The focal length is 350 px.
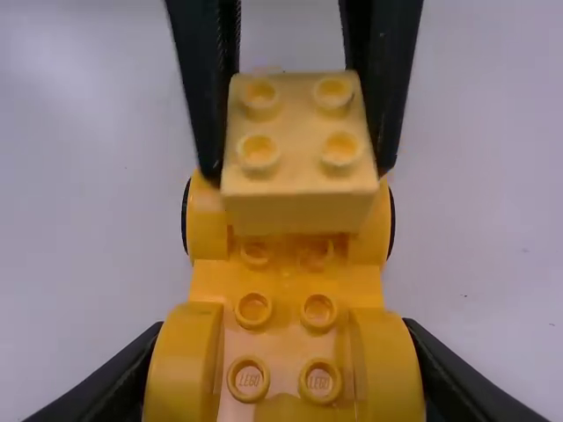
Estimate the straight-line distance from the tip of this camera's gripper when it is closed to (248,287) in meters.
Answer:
0.018

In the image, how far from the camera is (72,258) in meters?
0.123

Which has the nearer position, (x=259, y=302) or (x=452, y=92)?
(x=259, y=302)

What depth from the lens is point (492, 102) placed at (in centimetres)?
15.8

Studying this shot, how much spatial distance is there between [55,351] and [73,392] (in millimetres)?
59

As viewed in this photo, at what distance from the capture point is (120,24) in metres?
0.197

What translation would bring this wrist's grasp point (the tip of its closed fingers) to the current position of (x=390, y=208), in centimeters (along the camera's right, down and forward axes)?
(3.0, -3.7, 0.4)

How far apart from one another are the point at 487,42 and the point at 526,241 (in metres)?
0.119

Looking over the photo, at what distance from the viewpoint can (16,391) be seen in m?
0.101

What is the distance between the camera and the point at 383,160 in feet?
0.256

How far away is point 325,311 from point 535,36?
0.196 metres

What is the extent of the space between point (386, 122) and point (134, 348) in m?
0.074

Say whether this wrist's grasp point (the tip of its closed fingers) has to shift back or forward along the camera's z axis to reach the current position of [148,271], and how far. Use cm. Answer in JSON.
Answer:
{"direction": "forward", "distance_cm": 2.5}

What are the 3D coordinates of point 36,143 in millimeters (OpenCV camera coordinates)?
(-109, -32, 151)

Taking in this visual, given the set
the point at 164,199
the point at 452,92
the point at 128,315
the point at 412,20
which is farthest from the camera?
the point at 452,92

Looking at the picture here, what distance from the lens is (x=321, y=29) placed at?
0.609 ft

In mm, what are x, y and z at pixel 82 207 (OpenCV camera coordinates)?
(-79, -3, 134)

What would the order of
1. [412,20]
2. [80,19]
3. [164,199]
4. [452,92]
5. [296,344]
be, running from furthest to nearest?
[80,19] → [452,92] → [164,199] → [296,344] → [412,20]

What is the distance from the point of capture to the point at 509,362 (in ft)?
0.335

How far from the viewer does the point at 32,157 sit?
0.147 meters

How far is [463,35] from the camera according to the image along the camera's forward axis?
7.27 inches

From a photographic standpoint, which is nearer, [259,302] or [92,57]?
[259,302]

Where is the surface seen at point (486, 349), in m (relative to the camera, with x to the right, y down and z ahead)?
(0.062, 0.041, 0.104)

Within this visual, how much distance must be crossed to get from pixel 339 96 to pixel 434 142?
0.081 m

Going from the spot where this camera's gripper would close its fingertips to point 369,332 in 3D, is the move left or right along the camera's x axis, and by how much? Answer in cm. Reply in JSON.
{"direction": "right", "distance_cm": 1.9}

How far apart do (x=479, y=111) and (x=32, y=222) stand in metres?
0.194

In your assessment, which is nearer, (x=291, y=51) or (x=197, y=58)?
(x=197, y=58)
